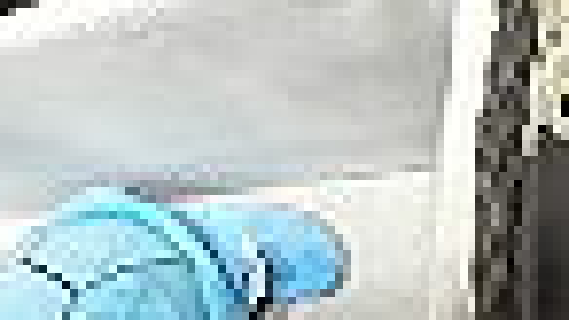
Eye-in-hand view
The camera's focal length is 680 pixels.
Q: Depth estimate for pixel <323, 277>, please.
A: About 29.6cm.
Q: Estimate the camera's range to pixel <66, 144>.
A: About 31.5cm.
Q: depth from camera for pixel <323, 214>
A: About 30.9cm.
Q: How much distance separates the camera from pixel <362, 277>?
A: About 29.5cm.
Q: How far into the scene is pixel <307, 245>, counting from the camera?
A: About 29.7cm.
